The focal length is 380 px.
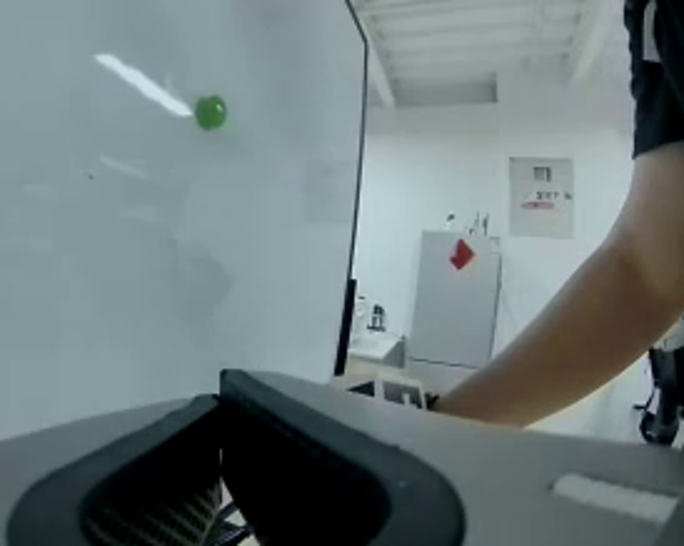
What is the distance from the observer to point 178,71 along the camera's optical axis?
25.4 centimetres

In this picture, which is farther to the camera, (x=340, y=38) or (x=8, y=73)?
(x=340, y=38)

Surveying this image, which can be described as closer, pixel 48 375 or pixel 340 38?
pixel 48 375

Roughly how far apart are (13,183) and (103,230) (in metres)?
0.072

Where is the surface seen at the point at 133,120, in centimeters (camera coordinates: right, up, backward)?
(-14.2, 10.5, -21.9)

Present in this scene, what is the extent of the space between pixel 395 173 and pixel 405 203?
27.2 centimetres

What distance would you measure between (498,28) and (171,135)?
2966 mm

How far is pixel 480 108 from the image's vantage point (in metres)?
3.017

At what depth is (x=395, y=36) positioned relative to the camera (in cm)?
253.2

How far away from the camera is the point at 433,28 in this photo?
2.433 metres

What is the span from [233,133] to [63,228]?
209mm

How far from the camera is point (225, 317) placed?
382 mm

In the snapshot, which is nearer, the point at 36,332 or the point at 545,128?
the point at 36,332

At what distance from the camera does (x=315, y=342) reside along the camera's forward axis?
2.247 feet

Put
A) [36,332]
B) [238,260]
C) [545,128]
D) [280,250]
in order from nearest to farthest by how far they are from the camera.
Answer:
[36,332] < [238,260] < [280,250] < [545,128]

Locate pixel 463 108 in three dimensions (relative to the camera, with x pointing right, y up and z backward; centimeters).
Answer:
(107.3, 132.7, -305.8)

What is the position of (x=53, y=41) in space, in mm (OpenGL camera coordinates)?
(-160, 132, -145)

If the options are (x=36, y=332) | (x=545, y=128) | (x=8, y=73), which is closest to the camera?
(x=8, y=73)

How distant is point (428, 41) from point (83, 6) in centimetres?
302.0

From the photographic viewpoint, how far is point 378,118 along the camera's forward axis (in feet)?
10.649

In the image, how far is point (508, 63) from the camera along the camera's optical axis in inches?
111.99

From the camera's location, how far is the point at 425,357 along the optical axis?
2.782 m

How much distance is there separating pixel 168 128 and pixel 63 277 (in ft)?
0.468
